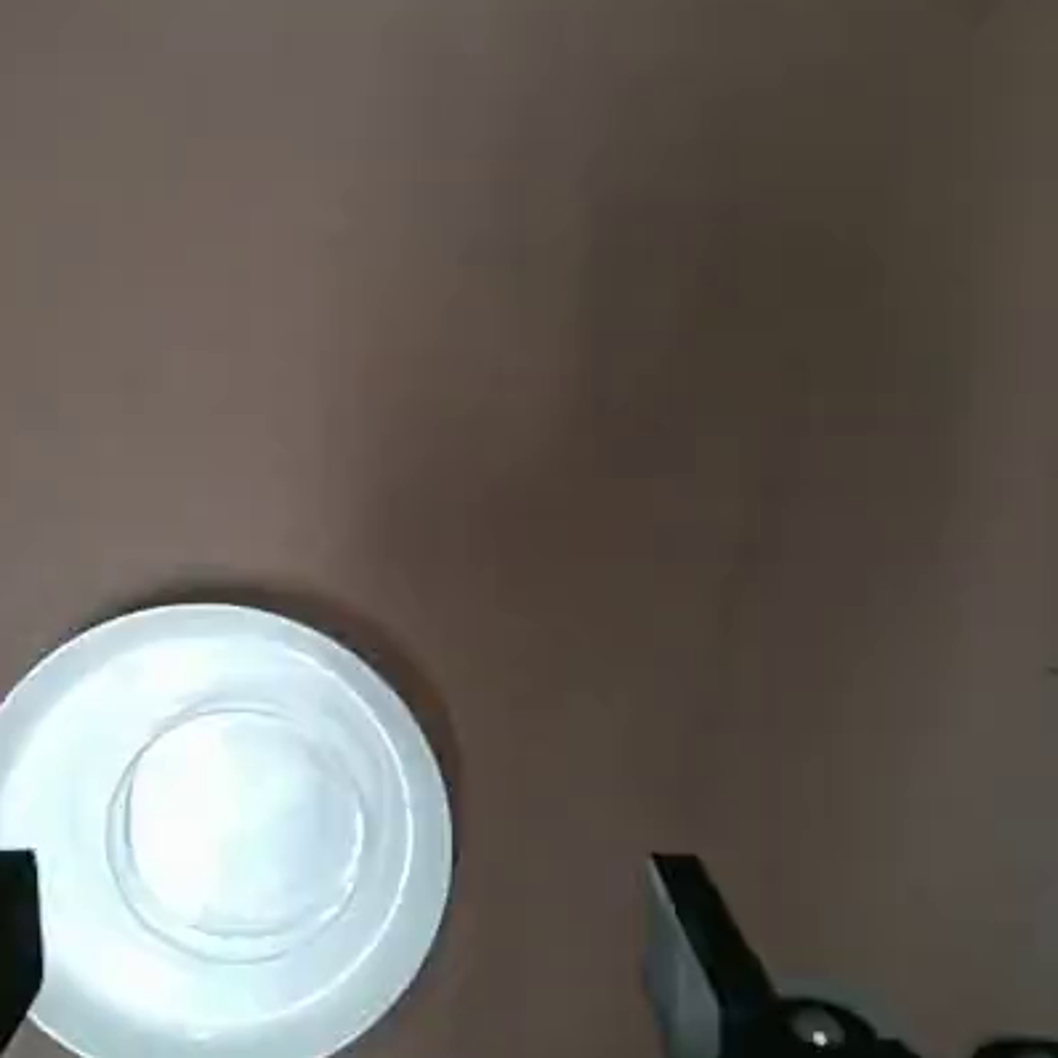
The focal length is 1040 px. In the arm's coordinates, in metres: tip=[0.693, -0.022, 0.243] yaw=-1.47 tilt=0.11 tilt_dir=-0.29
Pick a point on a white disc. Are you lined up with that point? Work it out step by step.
White disc: pixel (224, 793)
Going straight down, the gripper lands at: (365, 658)
Error right in the picture ≈ -0.054 m
Error up in the picture ≈ -0.054 m
Picture right, in the arm's axes = (cos(yaw), sin(yaw)) = (cos(-1.47), sin(-1.47)) = (0.101, -0.995)
Picture up, in the arm's axes = (-sin(yaw), cos(yaw)) = (0.995, 0.101)
Move = error right × picture right + error up × picture up = -0.054 × (0.101, -0.995) + (-0.054) × (0.995, 0.101) = (-0.059, 0.048) m
New position = tip + move = (0.693, -0.022) + (-0.059, 0.048) = (0.634, 0.026) m
Length of the move = √((-0.059)² + 0.048²) = 0.076 m
Lined up (within 0.02 m)? 0.076 ≥ 0.02, so no
